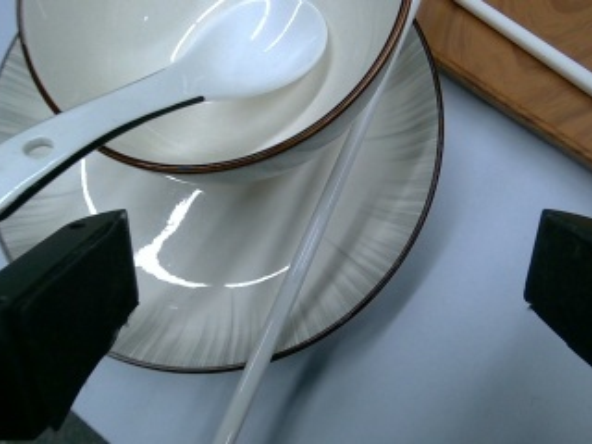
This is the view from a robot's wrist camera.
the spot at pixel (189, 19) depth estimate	15.8 centimetres
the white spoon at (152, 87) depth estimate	12.3 centimetres
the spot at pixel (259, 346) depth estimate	14.5 centimetres
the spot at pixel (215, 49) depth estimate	15.2 centimetres
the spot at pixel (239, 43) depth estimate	15.6 centimetres
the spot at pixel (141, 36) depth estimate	15.1 centimetres
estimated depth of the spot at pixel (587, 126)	16.1 centimetres
